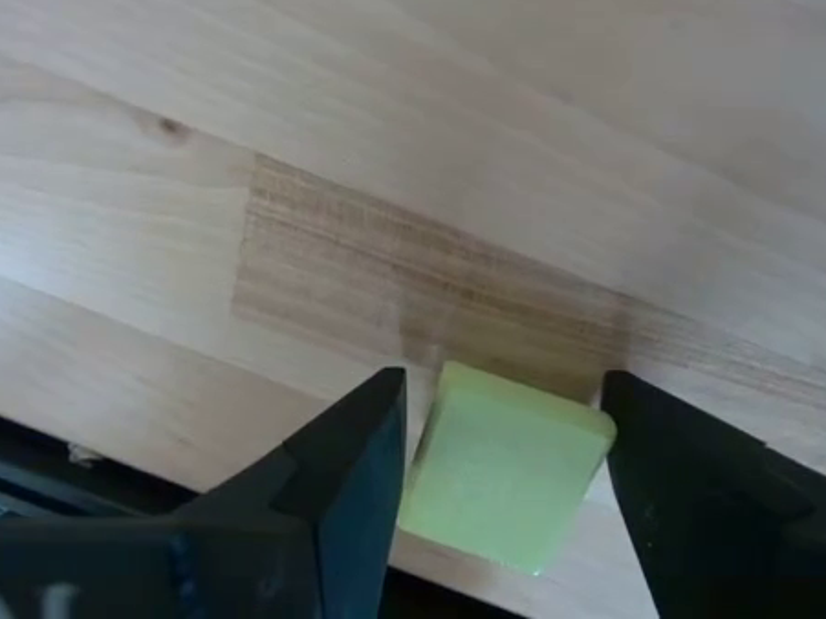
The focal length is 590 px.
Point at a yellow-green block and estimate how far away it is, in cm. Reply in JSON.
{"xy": [517, 442], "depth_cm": 9.5}
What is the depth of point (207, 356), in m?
0.12
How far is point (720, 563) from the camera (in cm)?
7.1
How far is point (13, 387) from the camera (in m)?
0.14
